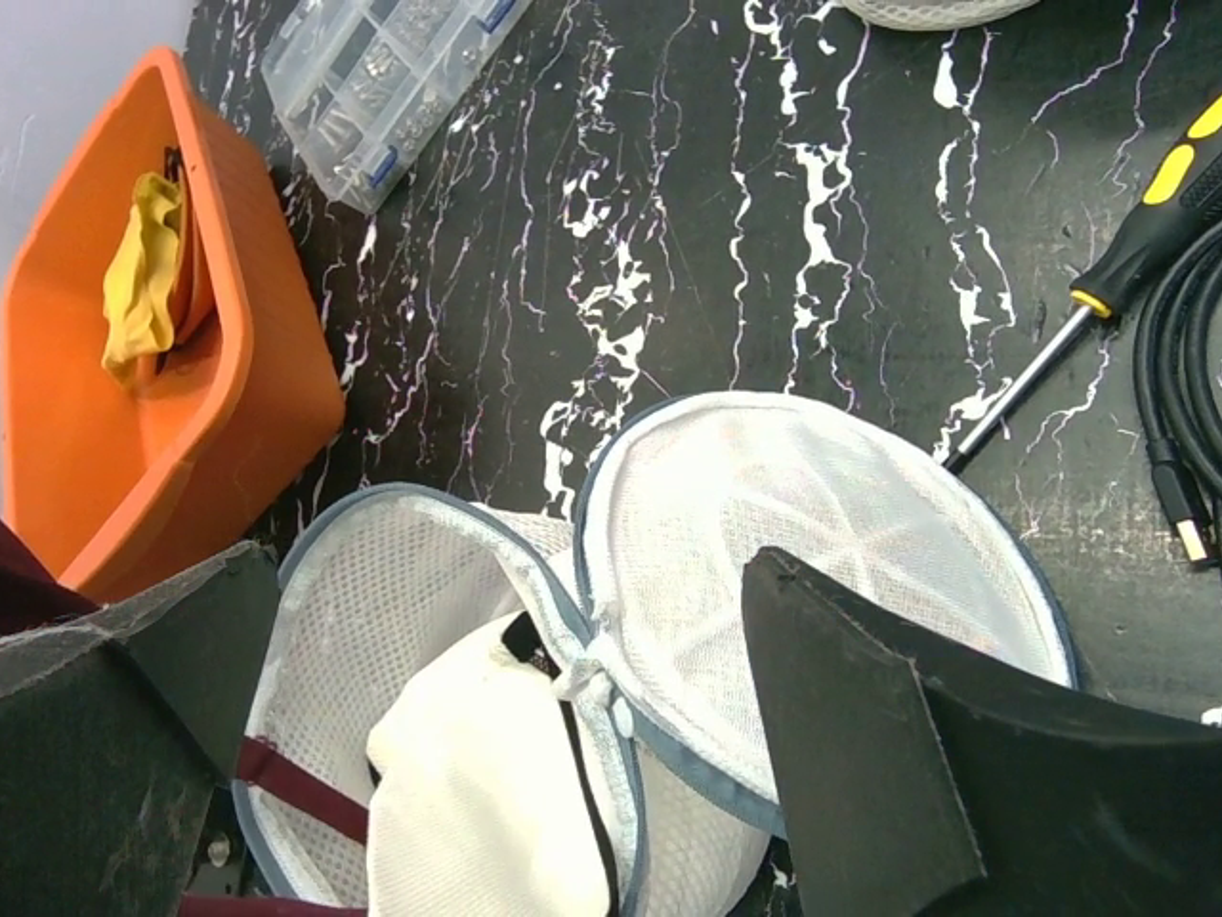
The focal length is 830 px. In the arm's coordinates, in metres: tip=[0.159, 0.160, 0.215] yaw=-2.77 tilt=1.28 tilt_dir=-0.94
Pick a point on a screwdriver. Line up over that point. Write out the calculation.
Screwdriver: pixel (1158, 191)
Going straight down, the gripper lands at: (880, 648)
Offset right in the image ≈ 0.112 m
Offset up in the image ≈ 0.134 m
Image right, in the arm's axes = (cos(yaw), sin(yaw)) = (cos(-2.77), sin(-2.77)) = (-0.932, -0.363)
Image up, in the arm's axes = (-sin(yaw), cos(yaw)) = (0.363, -0.932)
Move = offset right * image right + offset up * image up = 0.112 * (-0.932, -0.363) + 0.134 * (0.363, -0.932) = (-0.056, -0.166) m
Goal = tip + move = (0.159, 0.160) + (-0.056, -0.166) = (0.103, -0.006) m
Distance to move = sqrt((-0.056)^2 + (-0.166)^2) = 0.175 m
Already lined up (within 0.02 m)? 0.175 >= 0.02, so no
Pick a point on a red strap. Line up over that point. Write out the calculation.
Red strap: pixel (298, 795)
Going straight down, the gripper lands at: (880, 648)
Offset right in the image ≈ -0.171 m
Offset up in the image ≈ -0.049 m
Image right, in the arm's axes = (cos(yaw), sin(yaw)) = (cos(-2.77), sin(-2.77)) = (-0.932, -0.363)
Image up, in the arm's axes = (-sin(yaw), cos(yaw)) = (0.363, -0.932)
Move = offset right * image right + offset up * image up = -0.171 * (-0.932, -0.363) + (-0.049) * (0.363, -0.932) = (0.142, 0.108) m
Goal = tip + move = (0.159, 0.160) + (0.142, 0.108) = (0.301, 0.268) m
Distance to move = sqrt(0.142^2 + 0.108^2) = 0.178 m
Already lined up (within 0.02 m)? 0.178 >= 0.02, so no
